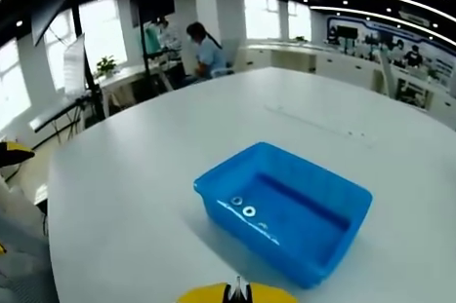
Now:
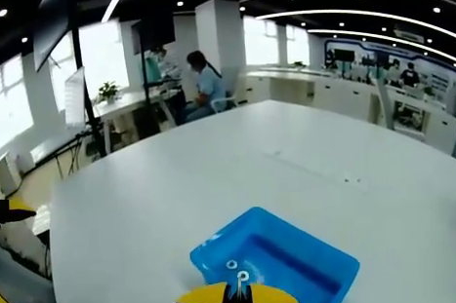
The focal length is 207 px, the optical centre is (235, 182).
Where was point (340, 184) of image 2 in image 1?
[344, 137]
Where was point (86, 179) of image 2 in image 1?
[85, 140]
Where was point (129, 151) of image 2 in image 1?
[129, 112]
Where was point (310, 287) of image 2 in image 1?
[320, 226]
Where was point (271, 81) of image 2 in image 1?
[272, 53]
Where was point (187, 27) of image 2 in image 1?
[186, 2]
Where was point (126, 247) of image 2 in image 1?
[125, 194]
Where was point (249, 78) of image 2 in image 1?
[250, 50]
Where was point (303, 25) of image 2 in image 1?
[305, 2]
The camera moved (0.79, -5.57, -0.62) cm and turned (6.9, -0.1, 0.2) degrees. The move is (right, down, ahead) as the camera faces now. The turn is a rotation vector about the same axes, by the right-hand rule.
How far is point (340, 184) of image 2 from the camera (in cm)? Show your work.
In image 1: (344, 137)
Lens distortion: too large to triangulate
Depth by eye ≈ 41.2 cm
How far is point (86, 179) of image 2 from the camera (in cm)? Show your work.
In image 1: (85, 140)
Lens distortion: too large to triangulate
Depth by eye ≈ 52.2 cm
